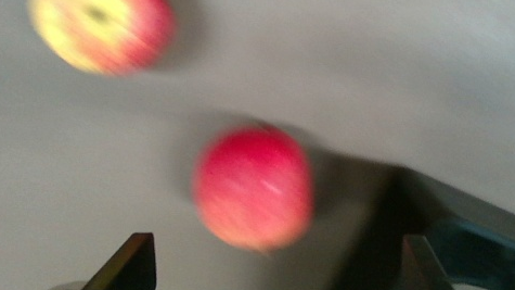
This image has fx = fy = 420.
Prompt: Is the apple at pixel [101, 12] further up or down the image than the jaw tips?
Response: up

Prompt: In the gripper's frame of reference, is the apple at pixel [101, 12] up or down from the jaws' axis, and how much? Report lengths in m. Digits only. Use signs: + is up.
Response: 0.103

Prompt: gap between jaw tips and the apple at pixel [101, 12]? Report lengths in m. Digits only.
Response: 0.161

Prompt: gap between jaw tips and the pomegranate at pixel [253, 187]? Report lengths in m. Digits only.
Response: 0.085

